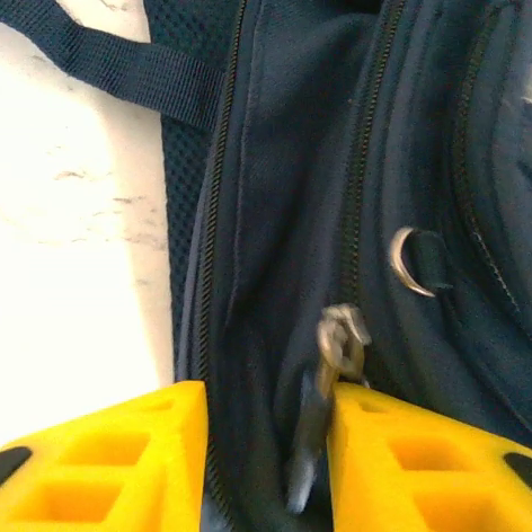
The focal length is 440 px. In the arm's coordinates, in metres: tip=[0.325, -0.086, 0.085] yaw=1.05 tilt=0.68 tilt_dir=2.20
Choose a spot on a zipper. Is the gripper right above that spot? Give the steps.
Zipper: at (216, 493)
Going straight down, the gripper lands at: (252, 396)
Error right in the image ≈ -0.010 m
Error up in the image ≈ -0.018 m
Image right, in the arm's axes = (cos(yaw), sin(yaw)) = (cos(1.05), sin(1.05)) = (0.498, 0.867)
Image up, in the arm's axes = (-sin(yaw), cos(yaw)) = (-0.867, 0.498)
Move = error right × image right + error up × image up = -0.010 × (0.498, 0.867) + (-0.018) × (-0.867, 0.498) = (0.011, -0.018) m
Goal = tip + move = (0.325, -0.086) + (0.011, -0.018) = (0.336, -0.104) m
Length of the move = √(0.011² + (-0.018)²) = 0.021 m
Lined up (within 0.02 m)? 0.021 ≥ 0.02, so no
